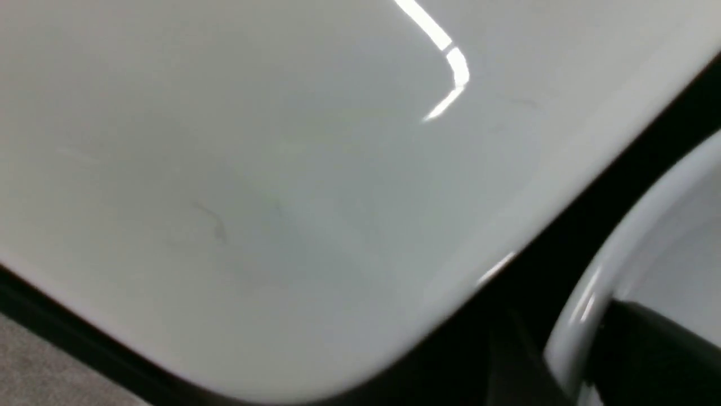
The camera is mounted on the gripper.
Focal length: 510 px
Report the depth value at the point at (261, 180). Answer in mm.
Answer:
Approx. 120 millimeters
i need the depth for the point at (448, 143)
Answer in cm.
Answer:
Approx. 12.2 centimeters
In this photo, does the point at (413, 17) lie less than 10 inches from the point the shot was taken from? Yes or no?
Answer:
Yes
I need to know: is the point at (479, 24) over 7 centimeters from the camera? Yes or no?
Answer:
Yes
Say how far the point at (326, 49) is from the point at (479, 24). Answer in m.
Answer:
Approx. 0.036 meters
